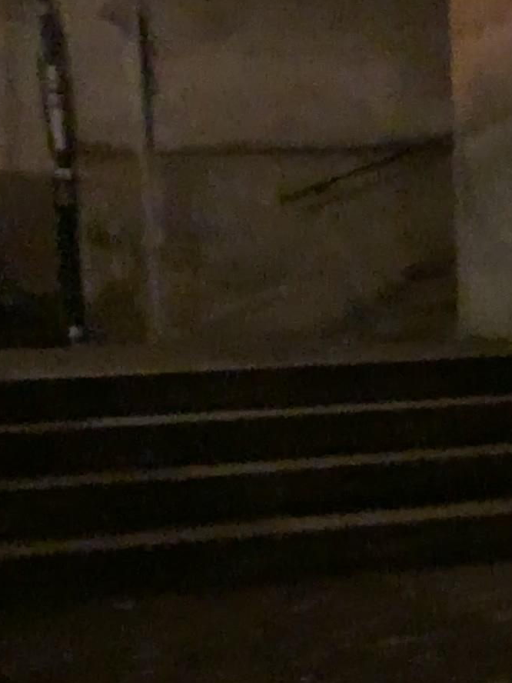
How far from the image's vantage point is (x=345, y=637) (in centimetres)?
285

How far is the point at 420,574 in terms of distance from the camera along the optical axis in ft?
11.5

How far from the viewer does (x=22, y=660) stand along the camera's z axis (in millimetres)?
2780

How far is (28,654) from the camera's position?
2.83 metres
